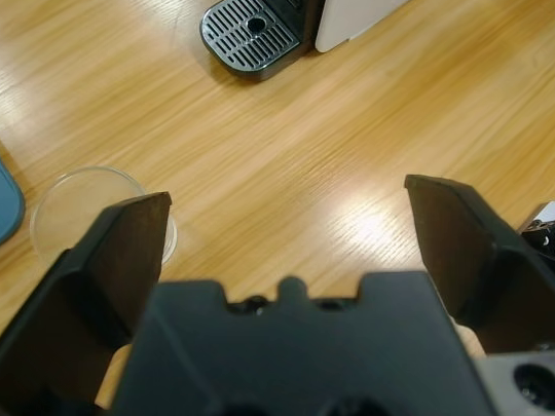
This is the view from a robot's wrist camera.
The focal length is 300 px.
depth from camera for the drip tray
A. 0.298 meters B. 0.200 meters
A
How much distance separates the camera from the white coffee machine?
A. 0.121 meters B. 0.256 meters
B
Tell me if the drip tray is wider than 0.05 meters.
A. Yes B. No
A
